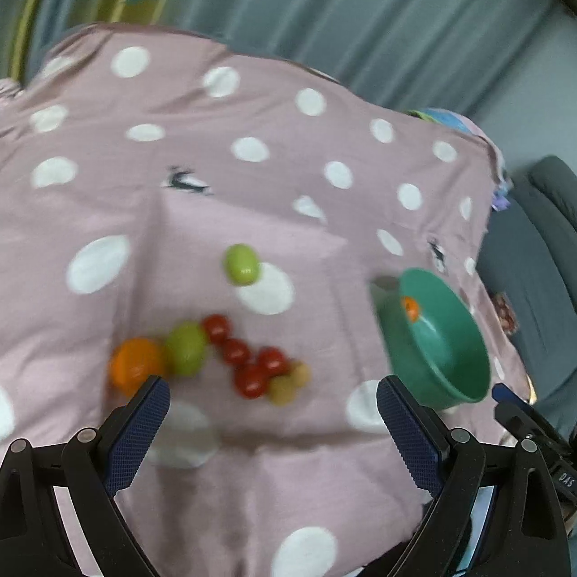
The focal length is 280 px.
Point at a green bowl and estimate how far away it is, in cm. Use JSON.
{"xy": [439, 355], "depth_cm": 38.5}
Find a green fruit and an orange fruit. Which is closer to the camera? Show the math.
Green fruit: at (240, 258), depth ≈ 28.5 cm
Orange fruit: at (138, 359), depth ≈ 17.7 cm
Comparison: 17.7 < 28.5
Answer: orange fruit
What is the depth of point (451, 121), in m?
0.58
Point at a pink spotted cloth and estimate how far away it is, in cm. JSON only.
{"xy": [63, 245], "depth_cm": 22.2}
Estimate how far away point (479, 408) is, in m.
0.38
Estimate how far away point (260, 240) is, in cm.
34.1
